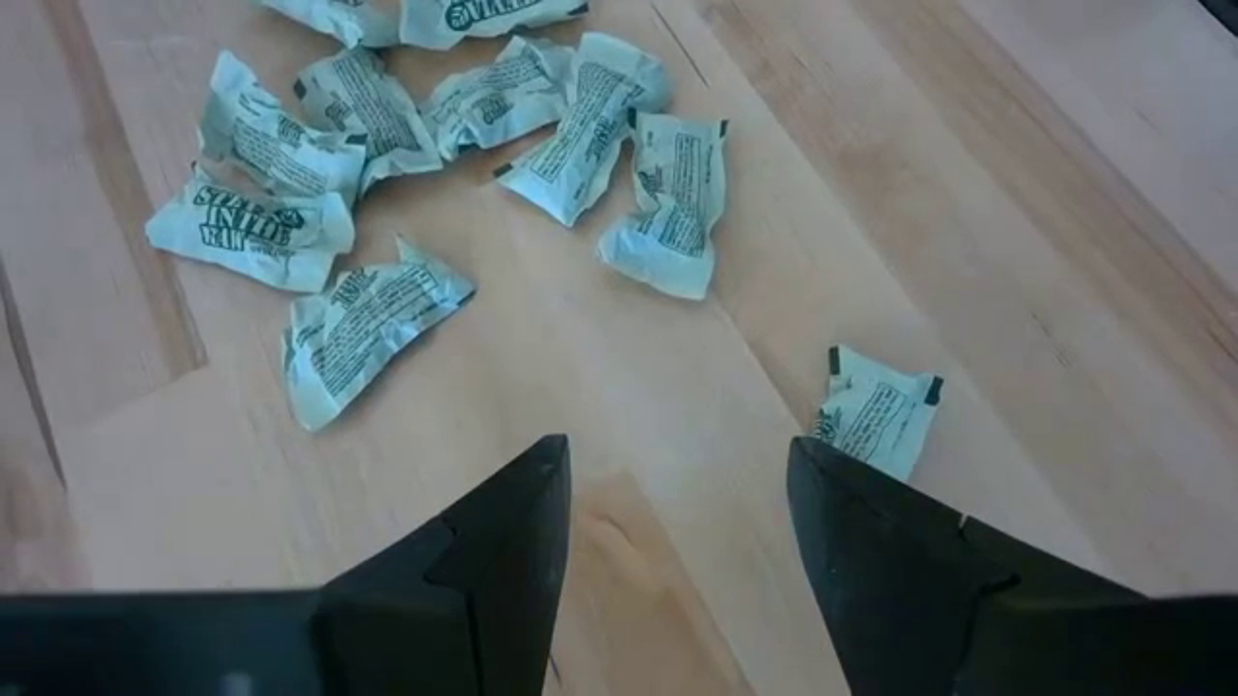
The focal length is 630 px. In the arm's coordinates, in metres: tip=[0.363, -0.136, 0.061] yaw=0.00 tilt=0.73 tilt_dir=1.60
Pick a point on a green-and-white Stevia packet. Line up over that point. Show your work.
Green-and-white Stevia packet: pixel (277, 240)
Spot straight below the gripper: (672, 508)
Offset right in the image ≈ -0.107 m
Offset up in the image ≈ 0.071 m
Image right, in the arm's axes = (cos(yaw), sin(yaw)) = (cos(0.00), sin(0.00)) = (1.000, 0.000)
Image up, in the arm's axes = (-sin(yaw), cos(yaw)) = (0.000, 1.000)
Move = offset right × image right + offset up × image up = -0.107 × (1.000, 0.000) + 0.071 × (0.000, 1.000) = (-0.107, 0.071) m
New position = tip + move = (0.363, -0.136) + (-0.107, 0.071) = (0.256, -0.065) m
Distance to move = √((-0.107)² + 0.071²) = 0.128 m
Lined up before moving (within 0.02 m)? 0.128 ≥ 0.02, so no
